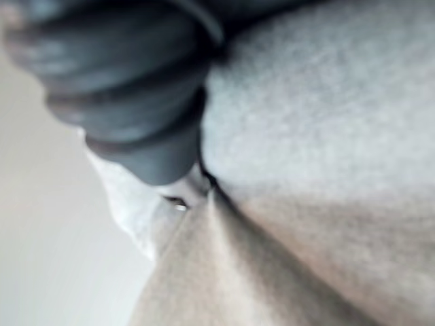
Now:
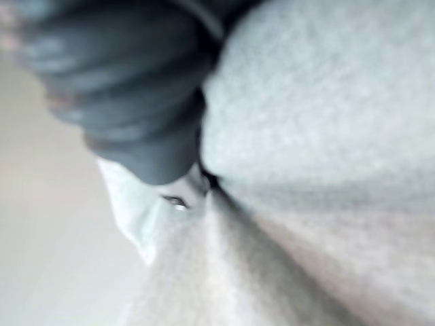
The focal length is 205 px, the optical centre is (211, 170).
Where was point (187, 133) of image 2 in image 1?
on the gripper
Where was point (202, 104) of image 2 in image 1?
on the gripper
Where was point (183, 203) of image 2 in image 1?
moved
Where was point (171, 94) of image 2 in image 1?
on the gripper
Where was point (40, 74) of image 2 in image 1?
on the gripper
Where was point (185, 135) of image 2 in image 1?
on the gripper
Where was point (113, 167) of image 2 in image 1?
on the gripper
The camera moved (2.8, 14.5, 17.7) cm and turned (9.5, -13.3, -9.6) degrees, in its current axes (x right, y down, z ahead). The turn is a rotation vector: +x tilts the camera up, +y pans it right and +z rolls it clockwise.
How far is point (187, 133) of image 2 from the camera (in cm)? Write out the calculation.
Match in image 1: it moves with the camera, so can't triangulate
Estimated depth ≈ 6.0 cm
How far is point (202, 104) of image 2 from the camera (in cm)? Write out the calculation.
Match in image 1: it moves with the camera, so can't triangulate
Estimated depth ≈ 6.5 cm
